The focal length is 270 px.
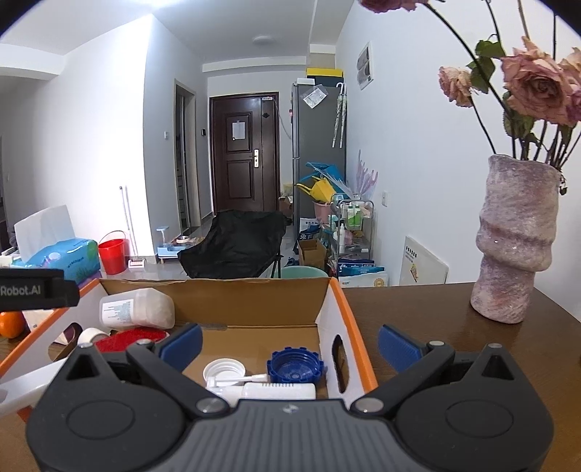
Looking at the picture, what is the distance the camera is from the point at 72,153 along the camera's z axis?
2.013 meters

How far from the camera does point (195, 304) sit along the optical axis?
1.057 feet

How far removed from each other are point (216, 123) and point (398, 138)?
361.4 cm

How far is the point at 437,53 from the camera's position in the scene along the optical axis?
0.726 m

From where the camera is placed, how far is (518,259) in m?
0.264

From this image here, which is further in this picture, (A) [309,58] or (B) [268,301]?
(A) [309,58]

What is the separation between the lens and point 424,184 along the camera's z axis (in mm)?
1076

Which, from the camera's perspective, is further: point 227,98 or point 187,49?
point 227,98

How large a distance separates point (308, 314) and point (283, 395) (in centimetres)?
14.0

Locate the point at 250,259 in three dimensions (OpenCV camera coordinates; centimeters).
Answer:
(-22.6, -1.7, 148.1)

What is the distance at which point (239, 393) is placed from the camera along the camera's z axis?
0.213m

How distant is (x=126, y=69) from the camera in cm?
176.7

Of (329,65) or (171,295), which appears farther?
(329,65)

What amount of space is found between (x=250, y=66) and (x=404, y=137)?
3509 millimetres

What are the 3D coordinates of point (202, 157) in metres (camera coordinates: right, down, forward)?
(-1.399, -1.634, 3.851)

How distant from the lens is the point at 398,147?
131.8 centimetres

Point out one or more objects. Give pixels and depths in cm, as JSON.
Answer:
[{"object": "white cap", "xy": [223, 371], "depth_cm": 23.9}, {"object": "white pump dispenser", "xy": [269, 388], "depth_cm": 20.6}, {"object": "blue bottle cap", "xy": [294, 366], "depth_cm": 24.8}]

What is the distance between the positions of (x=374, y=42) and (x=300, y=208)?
6.077ft
